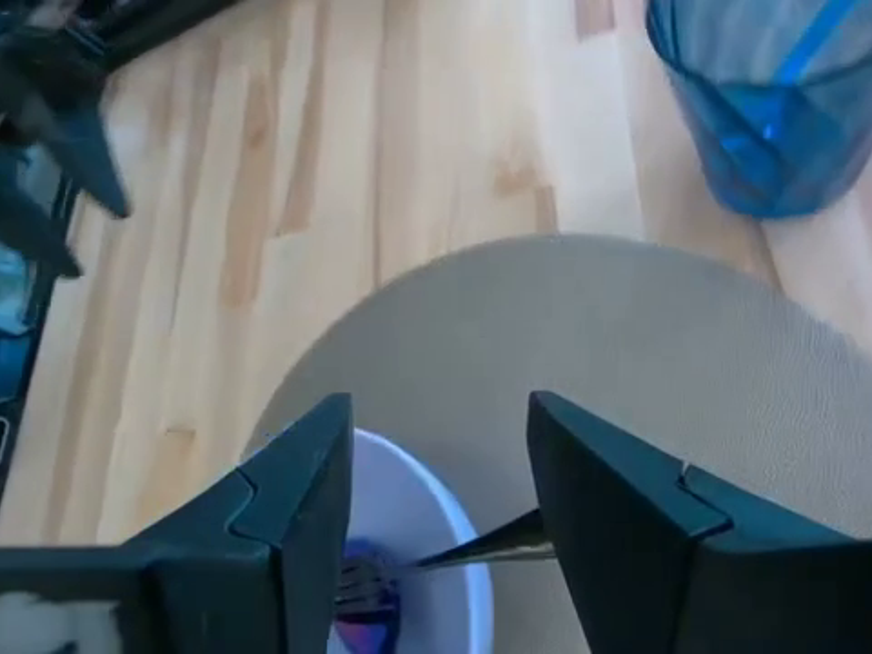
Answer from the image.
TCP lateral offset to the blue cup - 12 cm to the right
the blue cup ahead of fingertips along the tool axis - 10 cm
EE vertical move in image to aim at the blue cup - Up
